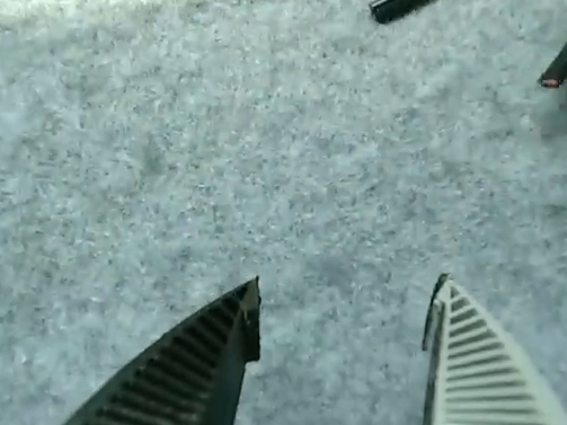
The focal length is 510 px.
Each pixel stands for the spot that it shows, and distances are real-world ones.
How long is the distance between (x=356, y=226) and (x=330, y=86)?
41 millimetres

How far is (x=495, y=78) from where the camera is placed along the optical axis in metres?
0.139

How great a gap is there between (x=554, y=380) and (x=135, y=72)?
147 millimetres

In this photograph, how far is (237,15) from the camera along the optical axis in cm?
15.4

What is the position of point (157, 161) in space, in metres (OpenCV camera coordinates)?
(-0.038, -0.015, 0.155)

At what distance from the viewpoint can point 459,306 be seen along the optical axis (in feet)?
0.372

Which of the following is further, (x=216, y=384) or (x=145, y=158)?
(x=145, y=158)

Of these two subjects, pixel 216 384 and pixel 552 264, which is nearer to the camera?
pixel 216 384

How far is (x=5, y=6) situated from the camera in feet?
0.558

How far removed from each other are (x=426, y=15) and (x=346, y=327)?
9.0 centimetres

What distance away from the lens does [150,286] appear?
15.1 cm

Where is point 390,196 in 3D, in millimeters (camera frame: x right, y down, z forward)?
(30, -4, 141)

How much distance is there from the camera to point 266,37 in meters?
0.152

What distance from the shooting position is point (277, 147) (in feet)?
0.486

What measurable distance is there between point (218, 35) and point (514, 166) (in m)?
0.093

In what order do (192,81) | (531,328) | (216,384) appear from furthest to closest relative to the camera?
1. (192,81)
2. (531,328)
3. (216,384)

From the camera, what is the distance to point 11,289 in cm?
16.1

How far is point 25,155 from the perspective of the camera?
0.537ft

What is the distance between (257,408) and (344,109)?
0.088 m

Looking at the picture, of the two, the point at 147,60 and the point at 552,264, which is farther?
the point at 147,60

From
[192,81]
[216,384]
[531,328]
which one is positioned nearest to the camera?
[216,384]

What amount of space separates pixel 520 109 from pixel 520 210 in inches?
1.06

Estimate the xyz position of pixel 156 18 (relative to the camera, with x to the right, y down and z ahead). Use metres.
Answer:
(-0.039, -0.060, 0.159)
